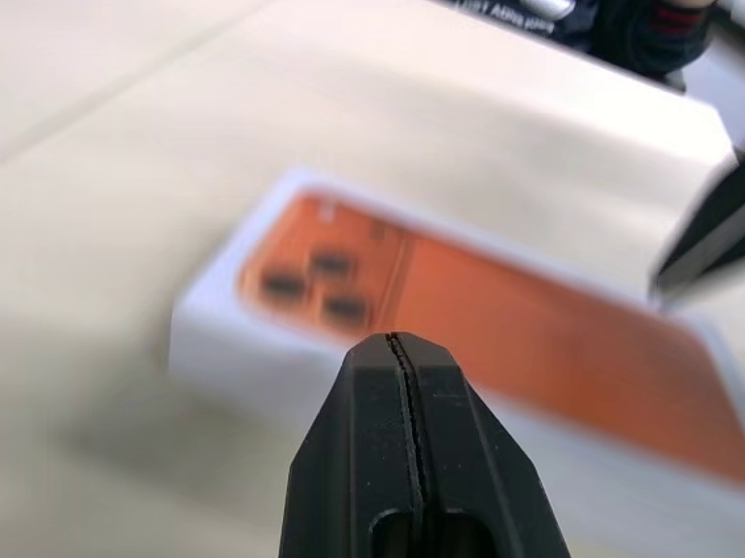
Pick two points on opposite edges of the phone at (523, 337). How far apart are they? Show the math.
True size: about 15.1 cm
Edge pixels: (263, 239), (738, 419)
Size in the image = sqrt((738 - 263)^2 + (419 - 239)^2) = 508 px
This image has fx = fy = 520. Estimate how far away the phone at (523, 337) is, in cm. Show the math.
Distance = focal length * true size / size in the image = 520 * 15.1 / 508 = 15.5 cm
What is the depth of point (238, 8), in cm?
40.1
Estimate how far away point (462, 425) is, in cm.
6.5
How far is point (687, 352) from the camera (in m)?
0.169
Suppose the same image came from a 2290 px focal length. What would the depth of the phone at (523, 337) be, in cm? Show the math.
Distance = focal length * true size / size in the image = 2290 * 15.1 / 508 = 68.1 cm
